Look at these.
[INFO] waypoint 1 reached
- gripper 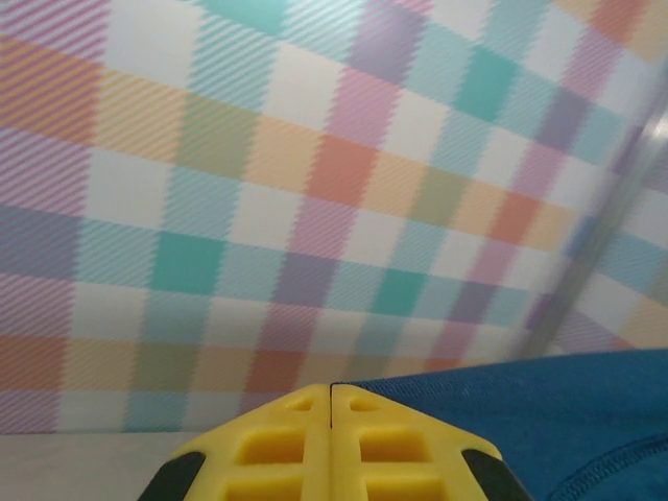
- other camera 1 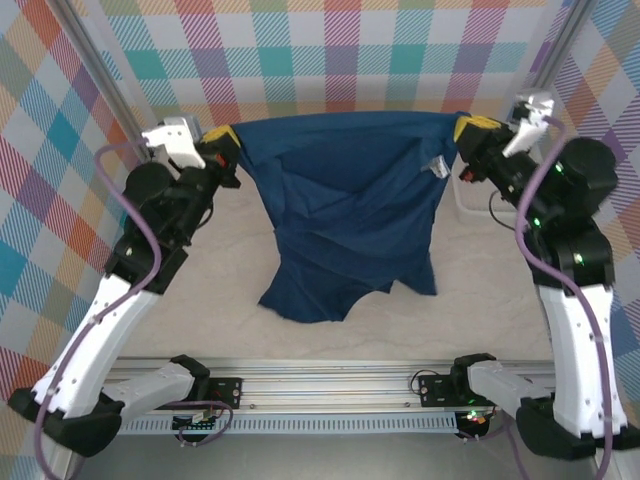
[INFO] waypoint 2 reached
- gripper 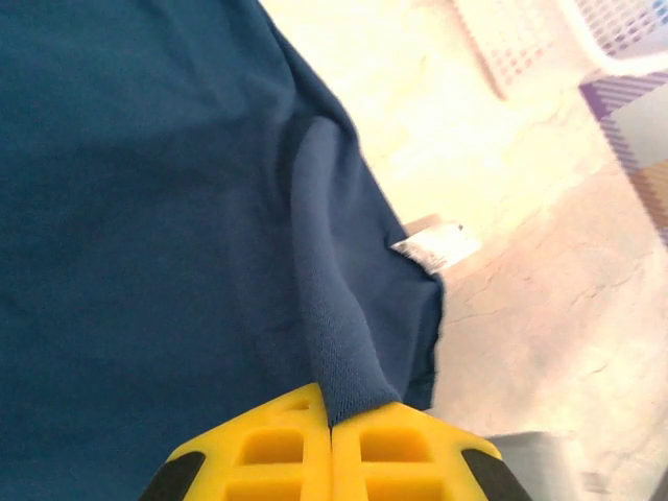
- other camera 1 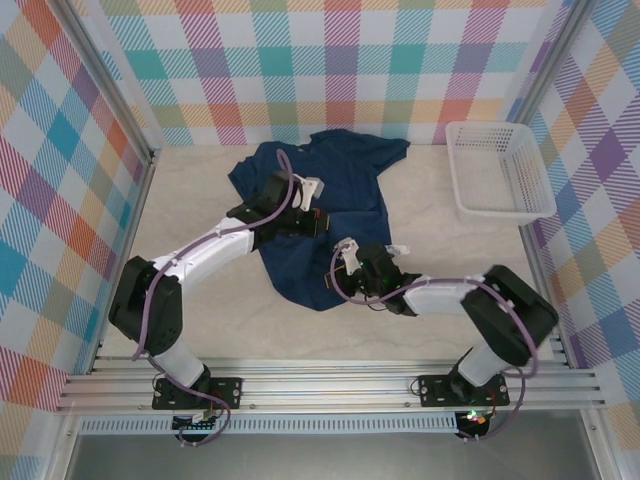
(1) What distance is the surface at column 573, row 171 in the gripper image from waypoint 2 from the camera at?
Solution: 45.2 centimetres
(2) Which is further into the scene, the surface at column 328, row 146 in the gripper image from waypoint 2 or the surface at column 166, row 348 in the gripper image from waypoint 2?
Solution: the surface at column 328, row 146 in the gripper image from waypoint 2
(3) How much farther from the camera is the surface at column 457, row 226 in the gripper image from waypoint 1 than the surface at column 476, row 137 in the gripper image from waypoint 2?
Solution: 28.9 centimetres
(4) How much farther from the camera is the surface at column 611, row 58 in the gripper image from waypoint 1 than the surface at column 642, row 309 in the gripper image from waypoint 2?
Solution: 20.0 centimetres
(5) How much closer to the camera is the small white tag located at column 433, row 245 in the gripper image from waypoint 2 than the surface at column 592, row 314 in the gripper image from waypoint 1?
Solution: 49.1 centimetres
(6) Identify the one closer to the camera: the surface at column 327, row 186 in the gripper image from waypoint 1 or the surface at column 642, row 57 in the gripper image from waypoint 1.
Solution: the surface at column 327, row 186 in the gripper image from waypoint 1
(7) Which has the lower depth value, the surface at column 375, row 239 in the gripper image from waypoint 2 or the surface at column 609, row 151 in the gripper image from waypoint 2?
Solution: the surface at column 375, row 239 in the gripper image from waypoint 2
